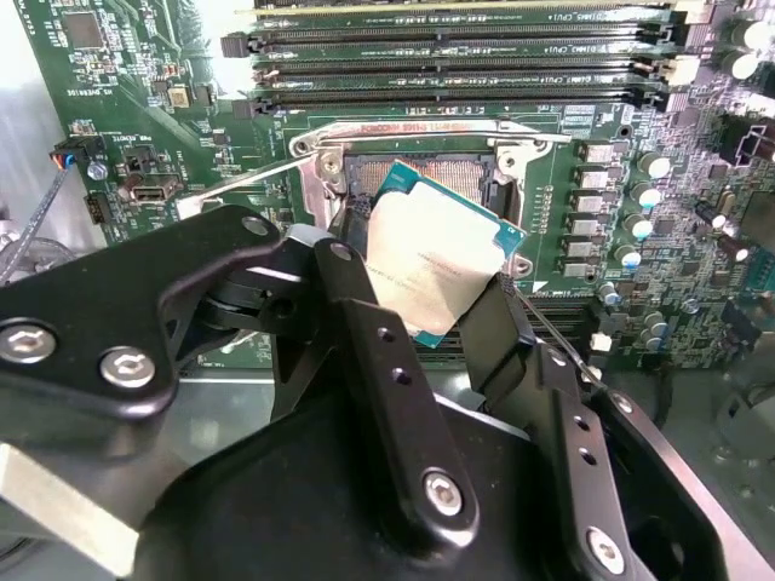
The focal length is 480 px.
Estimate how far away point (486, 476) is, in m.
0.079
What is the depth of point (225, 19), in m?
0.168
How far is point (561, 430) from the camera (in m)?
0.091
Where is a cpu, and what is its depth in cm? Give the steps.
Position in the image: (438, 257)
Endpoints: (368, 225), (481, 292)
Size in the image = √((481 − 368)² + (292 − 225)²) = 131 px
Real size ≈ 4.3 cm
Depth = focal length × real size ÷ size in the image = 480 × 4.3 ÷ 131 = 15.8 cm
